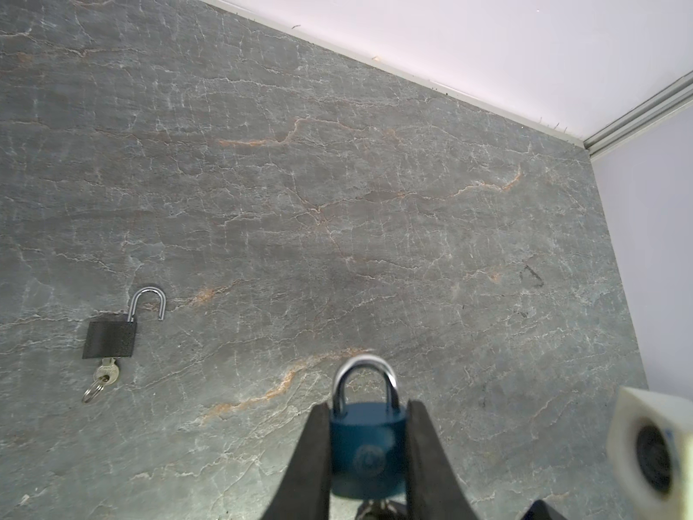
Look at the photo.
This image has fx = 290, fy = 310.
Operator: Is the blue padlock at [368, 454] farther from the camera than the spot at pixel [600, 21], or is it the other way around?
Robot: spot at pixel [600, 21]
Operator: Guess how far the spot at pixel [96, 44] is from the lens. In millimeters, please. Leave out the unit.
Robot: 333
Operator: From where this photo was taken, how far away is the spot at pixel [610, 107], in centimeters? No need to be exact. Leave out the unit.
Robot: 56
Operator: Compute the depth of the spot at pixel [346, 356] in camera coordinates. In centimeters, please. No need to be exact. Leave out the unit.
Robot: 32
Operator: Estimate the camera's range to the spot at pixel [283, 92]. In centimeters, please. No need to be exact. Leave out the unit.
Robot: 39
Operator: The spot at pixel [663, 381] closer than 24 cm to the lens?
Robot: No
